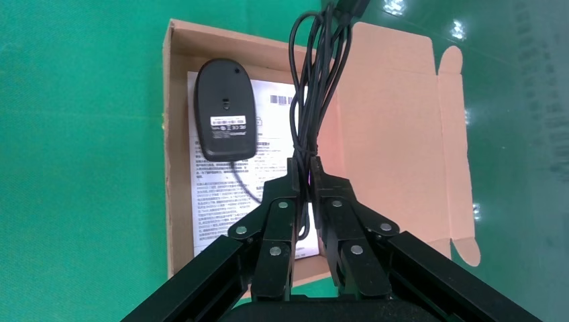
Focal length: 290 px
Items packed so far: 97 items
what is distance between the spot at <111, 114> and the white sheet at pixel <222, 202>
12.8 cm

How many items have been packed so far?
So far, 97 items have been packed.

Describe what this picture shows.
A black gripper holds a bundled black cable over an open cardboard box containing a dark mouse-like device and a printed white sheet, all on a green surface.

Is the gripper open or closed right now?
The gripper is closed, or nearly so, around a bundled black cable.

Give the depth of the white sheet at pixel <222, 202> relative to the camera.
29.5 cm

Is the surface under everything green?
Yes, it's green.

